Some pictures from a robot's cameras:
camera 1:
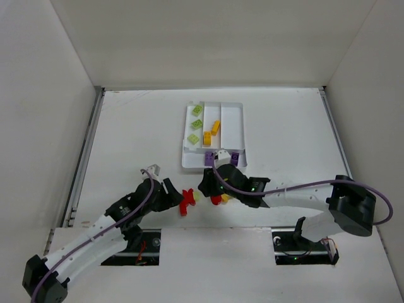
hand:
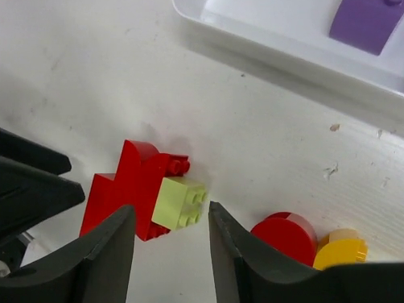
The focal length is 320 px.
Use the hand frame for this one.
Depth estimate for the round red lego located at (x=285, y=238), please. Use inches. Approx. 7.0 in.
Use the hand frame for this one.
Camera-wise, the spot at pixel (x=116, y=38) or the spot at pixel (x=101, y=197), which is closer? The spot at pixel (x=101, y=197).
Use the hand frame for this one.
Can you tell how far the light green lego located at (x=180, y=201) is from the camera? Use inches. Approx. 8.1 in.
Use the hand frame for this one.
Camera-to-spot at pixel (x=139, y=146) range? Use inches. Approx. 8.8 in.
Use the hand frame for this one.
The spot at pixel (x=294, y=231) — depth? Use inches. Approx. 7.0 in.
